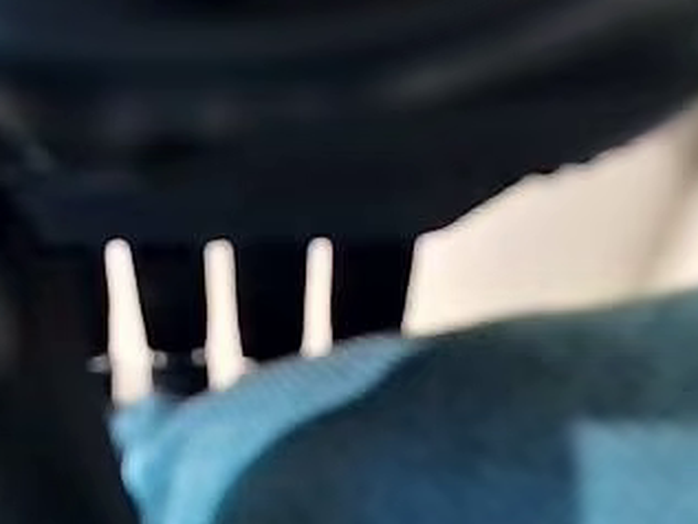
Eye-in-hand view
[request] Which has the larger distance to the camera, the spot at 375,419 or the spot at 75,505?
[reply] spot at 375,419
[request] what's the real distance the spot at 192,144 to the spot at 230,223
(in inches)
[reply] 0.5
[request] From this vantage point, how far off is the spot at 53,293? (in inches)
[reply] 2.4
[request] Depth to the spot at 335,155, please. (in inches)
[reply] 2.5
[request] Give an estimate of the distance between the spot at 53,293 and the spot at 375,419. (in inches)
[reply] 1.6
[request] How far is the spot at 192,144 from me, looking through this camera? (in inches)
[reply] 2.3
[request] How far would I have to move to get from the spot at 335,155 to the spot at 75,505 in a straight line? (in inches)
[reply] 1.6
